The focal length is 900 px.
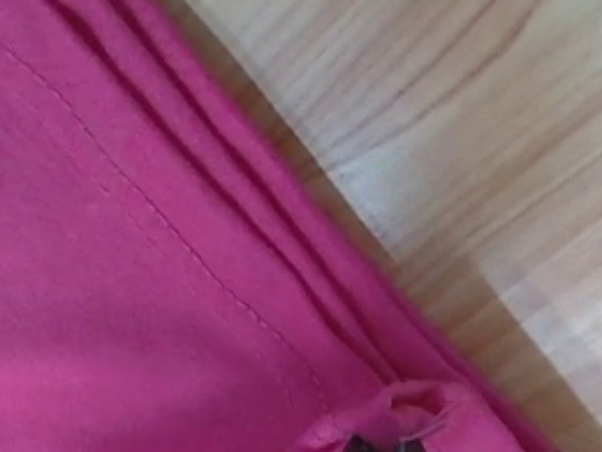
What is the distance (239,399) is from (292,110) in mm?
61

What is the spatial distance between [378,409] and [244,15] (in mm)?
72

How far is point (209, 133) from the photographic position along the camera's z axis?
161mm

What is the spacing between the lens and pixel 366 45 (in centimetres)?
15.3

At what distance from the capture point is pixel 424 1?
0.148 meters

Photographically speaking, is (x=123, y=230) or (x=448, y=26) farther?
(x=123, y=230)

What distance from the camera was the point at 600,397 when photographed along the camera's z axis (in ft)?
0.555

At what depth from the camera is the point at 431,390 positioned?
162mm

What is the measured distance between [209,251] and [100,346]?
0.034m

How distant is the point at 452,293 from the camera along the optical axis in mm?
168

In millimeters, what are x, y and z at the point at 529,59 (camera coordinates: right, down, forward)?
(37, -27, 147)

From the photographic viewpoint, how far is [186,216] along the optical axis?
0.171 metres

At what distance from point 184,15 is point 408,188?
48 mm

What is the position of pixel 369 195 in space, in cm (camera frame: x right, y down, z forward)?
(1.3, -0.5, 16.4)

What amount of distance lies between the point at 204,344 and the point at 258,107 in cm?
5.0

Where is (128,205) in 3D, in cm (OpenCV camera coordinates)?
(-3.2, -0.3, 17.4)

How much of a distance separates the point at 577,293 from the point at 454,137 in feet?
0.122

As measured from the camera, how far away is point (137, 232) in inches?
6.94

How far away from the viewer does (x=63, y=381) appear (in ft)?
0.636
